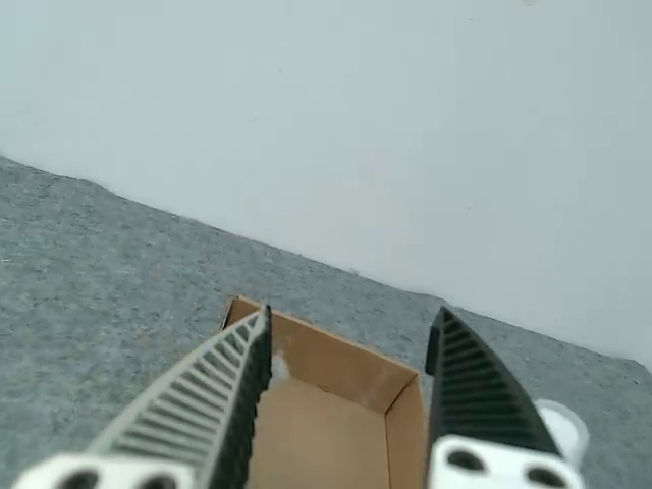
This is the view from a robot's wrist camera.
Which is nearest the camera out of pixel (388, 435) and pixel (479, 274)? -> Pixel (388, 435) is closer to the camera.
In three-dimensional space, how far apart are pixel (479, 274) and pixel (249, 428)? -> 630 millimetres or so.
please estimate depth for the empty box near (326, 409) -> About 392 millimetres.
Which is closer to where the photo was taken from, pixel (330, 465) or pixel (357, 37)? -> Pixel (330, 465) is closer to the camera.
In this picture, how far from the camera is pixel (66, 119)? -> The camera is 508 millimetres from pixel (66, 119).
